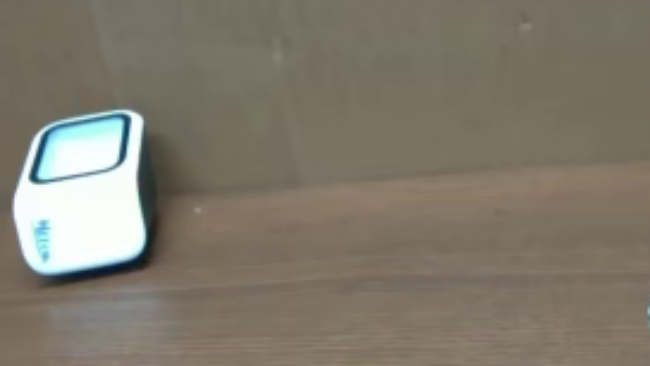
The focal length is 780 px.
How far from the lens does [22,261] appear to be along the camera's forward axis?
61.3 centimetres

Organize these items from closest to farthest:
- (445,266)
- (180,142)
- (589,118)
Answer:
(445,266) → (589,118) → (180,142)

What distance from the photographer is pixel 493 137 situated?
615 millimetres

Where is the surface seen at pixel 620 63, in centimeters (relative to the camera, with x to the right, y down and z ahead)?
(21.9, -8.8, 57.3)

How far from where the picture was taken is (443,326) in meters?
0.443

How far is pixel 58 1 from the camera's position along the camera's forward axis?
2.087 ft

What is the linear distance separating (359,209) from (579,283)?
0.195 meters

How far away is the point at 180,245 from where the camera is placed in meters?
0.595

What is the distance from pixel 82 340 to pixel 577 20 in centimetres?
40.9

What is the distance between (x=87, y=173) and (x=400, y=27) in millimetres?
257

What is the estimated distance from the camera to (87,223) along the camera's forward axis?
1.794 ft

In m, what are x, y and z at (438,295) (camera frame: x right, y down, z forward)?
(0.070, 0.069, 0.473)

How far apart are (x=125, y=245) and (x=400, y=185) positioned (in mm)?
221

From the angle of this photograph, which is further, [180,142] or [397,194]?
[180,142]

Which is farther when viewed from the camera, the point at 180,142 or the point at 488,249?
the point at 180,142

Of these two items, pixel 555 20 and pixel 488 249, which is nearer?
pixel 488 249

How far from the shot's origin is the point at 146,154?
618 millimetres

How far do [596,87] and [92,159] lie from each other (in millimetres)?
381

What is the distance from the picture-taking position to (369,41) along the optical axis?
0.601 meters

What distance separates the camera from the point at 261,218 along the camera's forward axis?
614mm

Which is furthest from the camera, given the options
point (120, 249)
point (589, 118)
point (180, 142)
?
point (180, 142)

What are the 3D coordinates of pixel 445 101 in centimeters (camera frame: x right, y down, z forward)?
(9.5, -6.3, 61.0)

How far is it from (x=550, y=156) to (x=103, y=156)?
0.345 m
